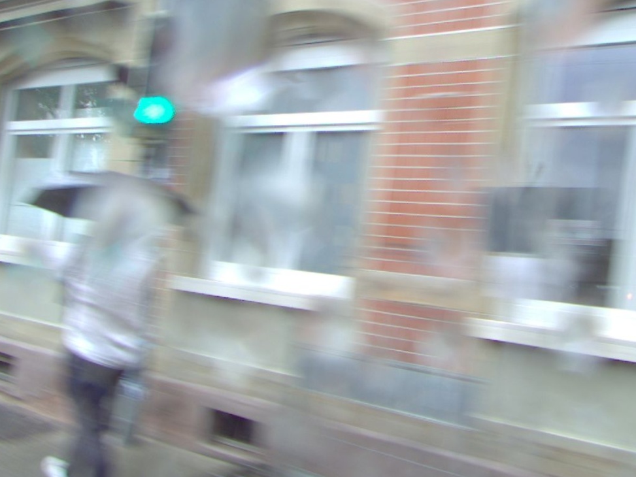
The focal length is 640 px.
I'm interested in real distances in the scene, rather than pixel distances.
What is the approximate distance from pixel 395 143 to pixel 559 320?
5.16ft

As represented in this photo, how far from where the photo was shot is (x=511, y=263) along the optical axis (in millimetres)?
3273

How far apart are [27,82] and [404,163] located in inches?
198

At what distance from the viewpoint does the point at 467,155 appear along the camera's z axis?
159 inches

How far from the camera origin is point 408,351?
407 cm

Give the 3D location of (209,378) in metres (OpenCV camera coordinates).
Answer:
(-0.83, 1.06, 5.12)

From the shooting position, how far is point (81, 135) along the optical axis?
6856 millimetres

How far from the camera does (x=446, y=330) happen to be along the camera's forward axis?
3.93 m

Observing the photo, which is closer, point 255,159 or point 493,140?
point 493,140

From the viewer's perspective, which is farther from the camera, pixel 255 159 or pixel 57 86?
pixel 57 86

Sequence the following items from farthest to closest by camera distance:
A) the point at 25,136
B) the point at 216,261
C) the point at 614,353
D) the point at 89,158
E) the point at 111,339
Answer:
the point at 25,136, the point at 89,158, the point at 216,261, the point at 111,339, the point at 614,353

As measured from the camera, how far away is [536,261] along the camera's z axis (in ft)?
10.4

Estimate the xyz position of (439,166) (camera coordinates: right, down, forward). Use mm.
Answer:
(796, -448, 4161)

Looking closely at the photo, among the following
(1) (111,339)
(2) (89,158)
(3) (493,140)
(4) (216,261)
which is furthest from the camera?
(2) (89,158)

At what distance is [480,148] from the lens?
3994 mm

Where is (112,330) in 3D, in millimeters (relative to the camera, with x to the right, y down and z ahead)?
(-1091, 484, 3613)

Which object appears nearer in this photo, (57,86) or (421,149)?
(421,149)

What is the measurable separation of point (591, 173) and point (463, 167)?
10.9 ft

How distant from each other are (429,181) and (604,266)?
140 cm

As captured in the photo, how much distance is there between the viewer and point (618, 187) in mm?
7951

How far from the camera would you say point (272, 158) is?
5.95 m

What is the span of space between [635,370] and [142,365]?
8.95 feet

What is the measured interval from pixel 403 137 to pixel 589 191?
3260mm
